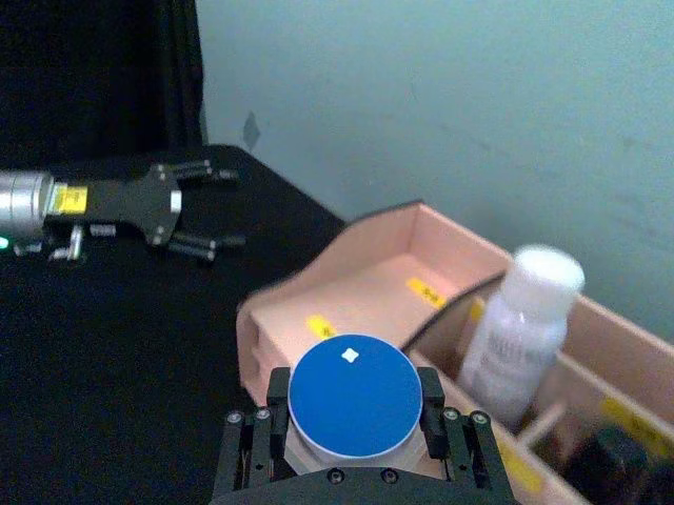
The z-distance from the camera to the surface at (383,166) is 0.54m.
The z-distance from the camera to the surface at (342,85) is 0.55m.
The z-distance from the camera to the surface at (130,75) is 0.81m.
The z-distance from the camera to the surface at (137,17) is 0.78m.
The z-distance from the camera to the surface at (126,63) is 0.80m.
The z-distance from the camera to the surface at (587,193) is 0.35m.
